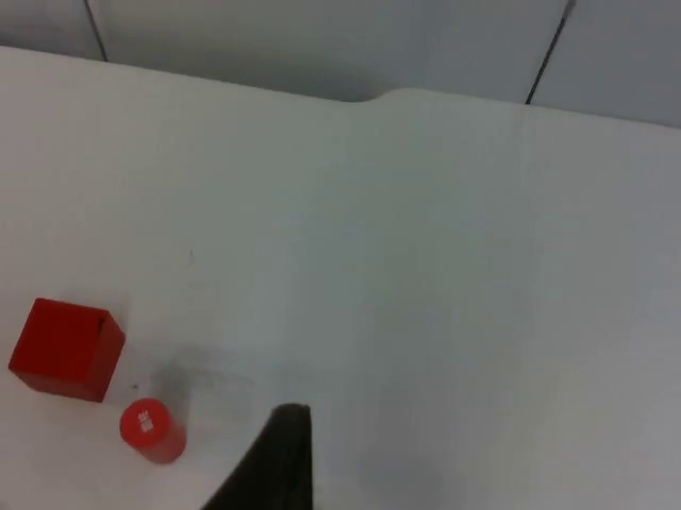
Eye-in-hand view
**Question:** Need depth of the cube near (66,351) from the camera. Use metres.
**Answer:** Roughly 0.410 metres.

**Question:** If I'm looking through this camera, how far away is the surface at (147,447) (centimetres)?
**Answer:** Its depth is about 38.0 centimetres.

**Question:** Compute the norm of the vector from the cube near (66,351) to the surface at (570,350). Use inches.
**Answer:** It's about 13.7 inches.

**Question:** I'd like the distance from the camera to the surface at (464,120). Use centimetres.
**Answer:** It's 57.5 centimetres away.

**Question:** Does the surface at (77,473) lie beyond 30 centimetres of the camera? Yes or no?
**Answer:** Yes

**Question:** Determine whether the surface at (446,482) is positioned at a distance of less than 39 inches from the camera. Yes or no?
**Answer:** Yes

